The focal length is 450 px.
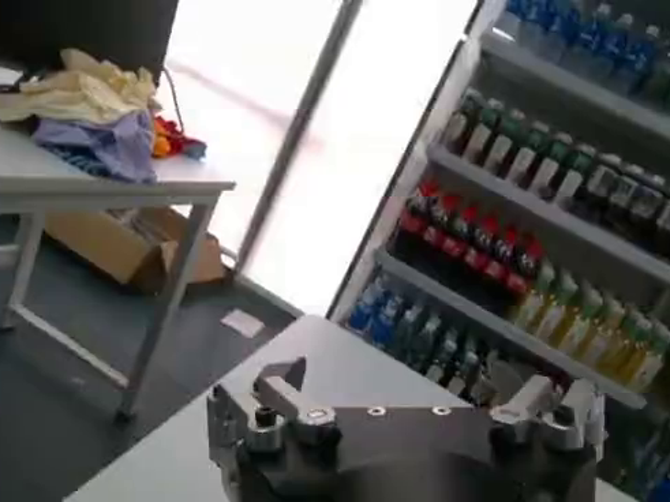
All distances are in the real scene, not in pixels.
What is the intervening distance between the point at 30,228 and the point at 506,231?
1383 millimetres

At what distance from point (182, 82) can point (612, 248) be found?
2070mm

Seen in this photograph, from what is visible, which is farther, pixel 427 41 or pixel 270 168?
pixel 270 168

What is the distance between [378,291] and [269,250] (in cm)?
86.4

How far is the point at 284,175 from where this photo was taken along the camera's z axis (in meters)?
2.164

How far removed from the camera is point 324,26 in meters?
2.050

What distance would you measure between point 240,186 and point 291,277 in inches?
20.38

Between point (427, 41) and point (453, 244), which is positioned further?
point (427, 41)

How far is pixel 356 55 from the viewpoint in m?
2.004

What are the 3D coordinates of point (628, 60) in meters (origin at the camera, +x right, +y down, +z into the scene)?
(0.819, -0.532, 1.187)

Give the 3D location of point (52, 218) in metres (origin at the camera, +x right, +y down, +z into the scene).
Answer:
(-1.148, -0.130, 1.936)

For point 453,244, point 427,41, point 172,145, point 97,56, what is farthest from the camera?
point 427,41

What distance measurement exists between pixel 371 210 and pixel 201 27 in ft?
4.026

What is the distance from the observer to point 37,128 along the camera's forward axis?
0.803 m

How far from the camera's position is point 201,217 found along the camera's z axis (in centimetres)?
113.6

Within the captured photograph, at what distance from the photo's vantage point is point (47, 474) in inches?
42.15

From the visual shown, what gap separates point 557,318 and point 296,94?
151.6 cm

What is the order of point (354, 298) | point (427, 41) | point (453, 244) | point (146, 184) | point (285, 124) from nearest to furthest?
1. point (146, 184)
2. point (453, 244)
3. point (354, 298)
4. point (427, 41)
5. point (285, 124)

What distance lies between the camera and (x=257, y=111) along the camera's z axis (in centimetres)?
220.3

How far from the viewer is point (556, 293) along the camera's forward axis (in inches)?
49.61

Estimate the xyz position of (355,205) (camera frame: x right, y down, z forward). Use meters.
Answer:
(0.098, -0.209, 2.072)

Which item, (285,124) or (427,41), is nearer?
(427,41)

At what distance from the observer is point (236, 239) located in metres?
2.309
